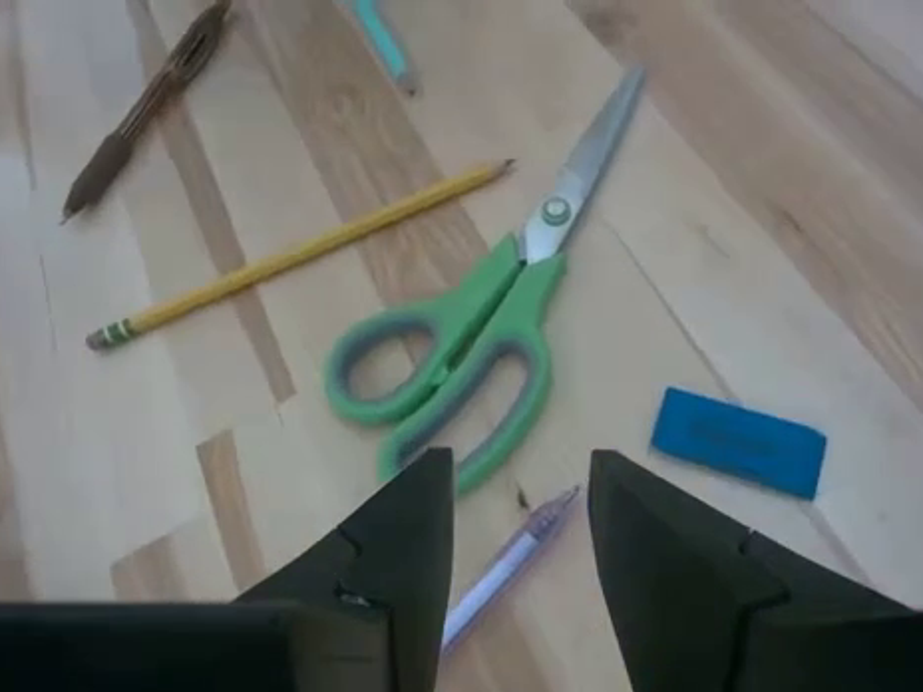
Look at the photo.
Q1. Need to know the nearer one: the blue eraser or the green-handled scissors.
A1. the blue eraser

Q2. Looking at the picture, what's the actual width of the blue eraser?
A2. Somewhere near 21 millimeters.

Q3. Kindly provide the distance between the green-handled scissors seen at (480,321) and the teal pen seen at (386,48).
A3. Somewhere around 151 millimeters.

